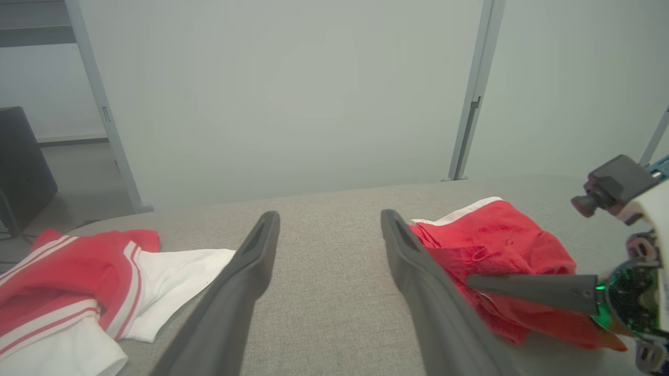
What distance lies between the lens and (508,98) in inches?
30.52

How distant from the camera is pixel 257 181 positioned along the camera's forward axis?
739 millimetres

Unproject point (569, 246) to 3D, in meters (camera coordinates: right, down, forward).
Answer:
(0.299, 0.061, 0.313)

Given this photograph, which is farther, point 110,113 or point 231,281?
point 110,113

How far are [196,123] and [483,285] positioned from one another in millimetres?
686

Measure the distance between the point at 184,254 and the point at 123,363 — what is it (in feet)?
0.42

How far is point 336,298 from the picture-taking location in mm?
244

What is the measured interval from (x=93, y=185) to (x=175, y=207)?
124.0 centimetres

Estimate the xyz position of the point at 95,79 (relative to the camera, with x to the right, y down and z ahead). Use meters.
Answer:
(-0.535, -0.269, 0.549)

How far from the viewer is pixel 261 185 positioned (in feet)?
2.45

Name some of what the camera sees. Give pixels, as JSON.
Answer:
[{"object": "garment", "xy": [497, 235]}]

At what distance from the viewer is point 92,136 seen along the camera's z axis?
231.1 centimetres

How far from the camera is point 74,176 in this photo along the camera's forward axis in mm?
1575

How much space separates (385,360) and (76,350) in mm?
231

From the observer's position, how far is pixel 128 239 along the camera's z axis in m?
0.29

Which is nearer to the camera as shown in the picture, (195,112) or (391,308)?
(391,308)

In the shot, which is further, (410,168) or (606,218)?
(410,168)

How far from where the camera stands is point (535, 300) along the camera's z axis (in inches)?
6.64
